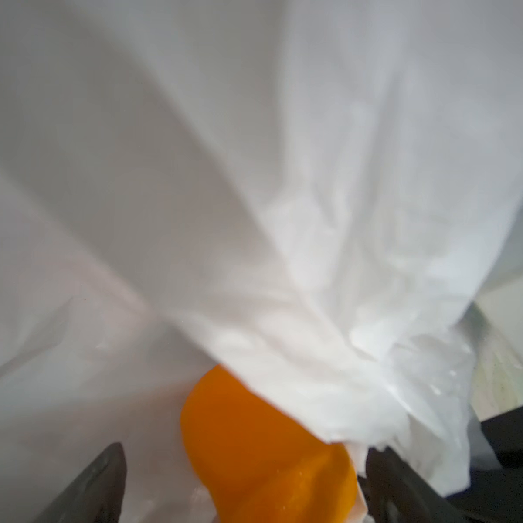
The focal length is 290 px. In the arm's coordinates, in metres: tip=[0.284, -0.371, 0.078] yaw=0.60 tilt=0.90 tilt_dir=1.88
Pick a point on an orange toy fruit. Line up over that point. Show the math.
Orange toy fruit: pixel (276, 476)
Going straight down, the gripper lands at: (224, 450)
Error right in the image ≈ 0.011 m
Error up in the image ≈ -0.005 m
Image right, in the arm's axes = (cos(yaw), sin(yaw)) = (cos(0.60), sin(0.60)) = (0.825, 0.565)
Image up, in the arm's axes = (-sin(yaw), cos(yaw)) = (-0.565, 0.825)
Move = error right × image right + error up × image up = 0.011 × (0.825, 0.565) + (-0.005) × (-0.565, 0.825) = (0.012, 0.002) m
New position = tip + move = (0.284, -0.371) + (0.012, 0.002) = (0.296, -0.369) m
Length of the move = √(0.012² + 0.002²) = 0.012 m
Lined up to begin with (within 0.02 m)? 0.012 < 0.02, so yes
